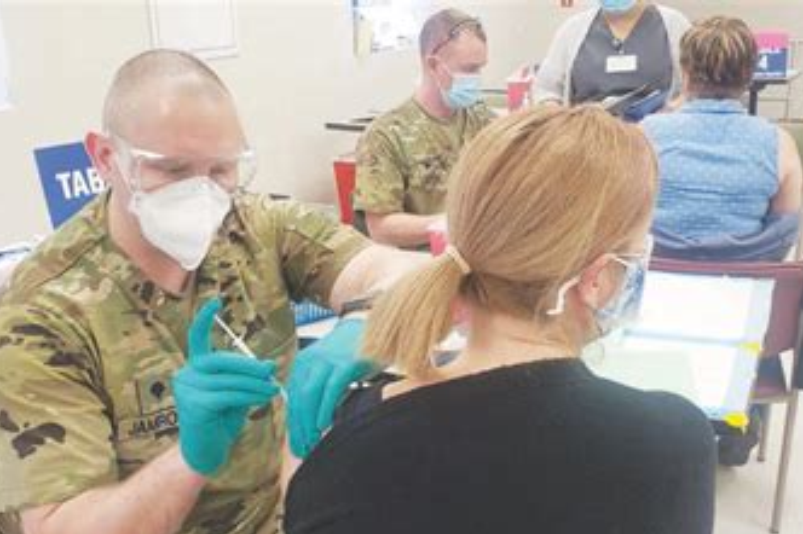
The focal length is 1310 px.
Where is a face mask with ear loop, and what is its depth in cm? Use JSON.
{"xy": [175, 211], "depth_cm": 155.9}
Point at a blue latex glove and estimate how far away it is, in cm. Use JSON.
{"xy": [216, 395], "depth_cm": 135.2}
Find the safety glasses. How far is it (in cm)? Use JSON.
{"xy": [185, 167], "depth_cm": 155.6}
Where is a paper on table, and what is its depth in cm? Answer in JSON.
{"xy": [671, 368], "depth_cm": 177.1}
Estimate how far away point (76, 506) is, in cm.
139.6
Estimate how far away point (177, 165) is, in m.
1.550
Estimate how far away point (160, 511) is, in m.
1.404
